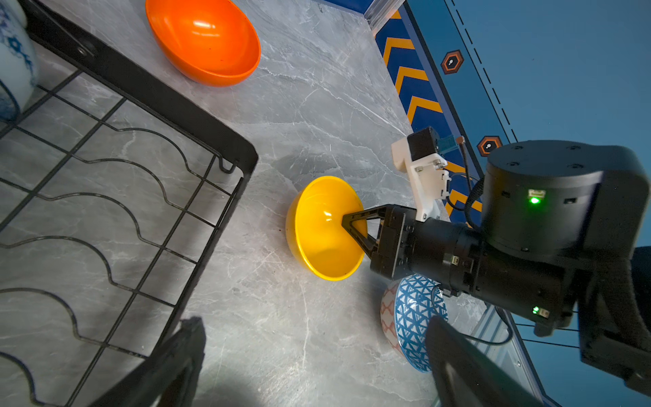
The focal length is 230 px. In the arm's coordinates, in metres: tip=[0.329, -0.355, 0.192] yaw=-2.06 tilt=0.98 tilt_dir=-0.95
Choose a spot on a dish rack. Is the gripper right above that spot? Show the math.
Dish rack: at (148, 90)
Spot straight below the gripper: (219, 311)
Offset right in the image ≈ -0.095 m
Offset up in the image ≈ 0.169 m
Image right, in the arm's axes = (cos(yaw), sin(yaw)) = (cos(-2.06), sin(-2.06)) = (-0.470, -0.883)
Image up, in the arm's axes = (-sin(yaw), cos(yaw)) = (0.883, -0.470)
Move = offset right × image right + offset up × image up = -0.095 × (-0.470, -0.883) + 0.169 × (0.883, -0.470) = (0.194, 0.004) m
Target = tip + move = (0.329, -0.355) + (0.194, 0.004) = (0.523, -0.351) m
Distance to move = √(0.194² + 0.004²) = 0.194 m
Lined up (within 0.02 m)? 0.194 ≥ 0.02, so no
